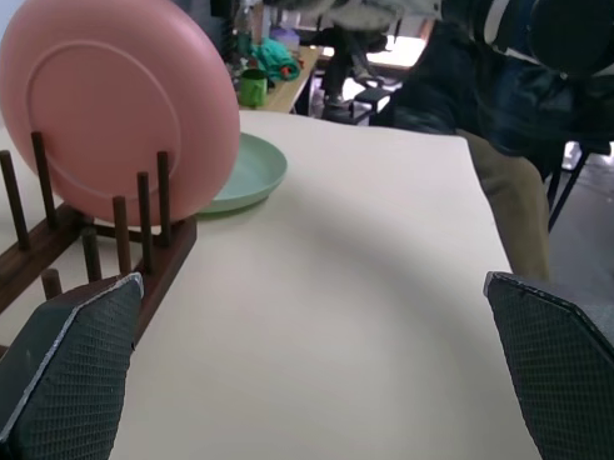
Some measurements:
The pink plate seen at (106, 69) has a width of 7.1 in.
From the viewpoint of this photo, the green plate seen at (261, 164) is 21.9 in away.
